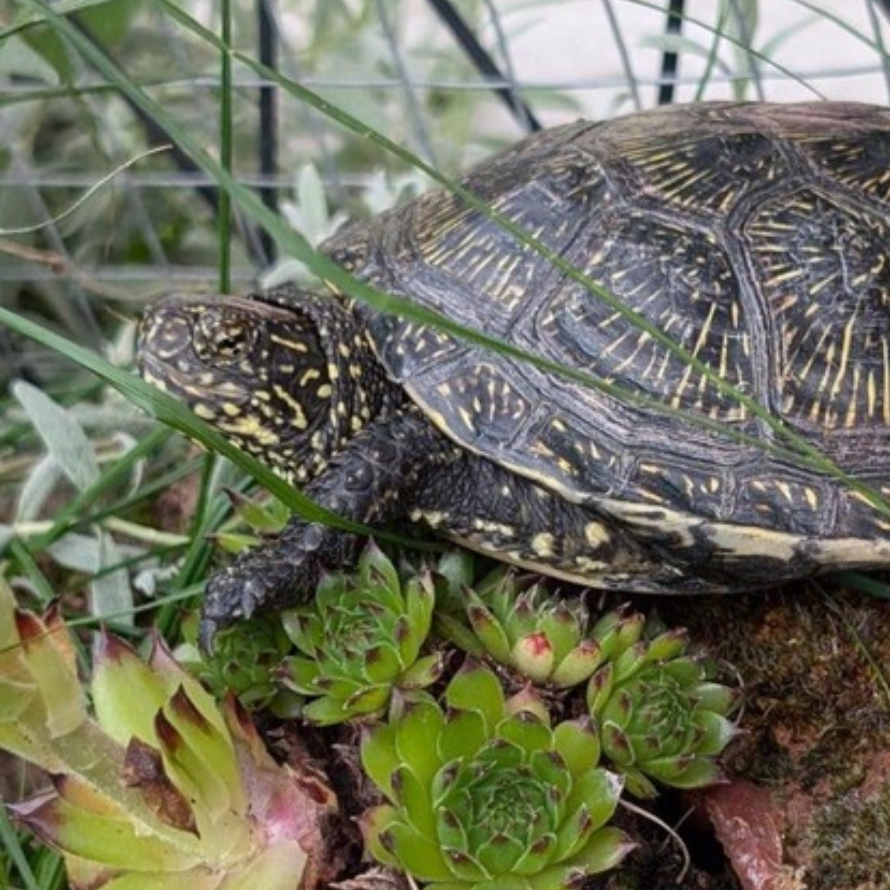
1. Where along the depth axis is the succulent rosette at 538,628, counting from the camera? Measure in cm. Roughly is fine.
38 centimetres.
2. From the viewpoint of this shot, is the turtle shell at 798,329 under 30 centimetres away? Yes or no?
No.
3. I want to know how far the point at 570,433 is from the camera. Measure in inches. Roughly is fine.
Roughly 16 inches from the viewpoint.
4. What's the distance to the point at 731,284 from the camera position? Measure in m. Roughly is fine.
Around 0.41 metres.
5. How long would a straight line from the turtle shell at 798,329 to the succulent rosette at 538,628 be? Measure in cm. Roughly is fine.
Estimated: 7 centimetres.
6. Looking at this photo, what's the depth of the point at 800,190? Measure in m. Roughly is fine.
Looks like 0.42 metres.
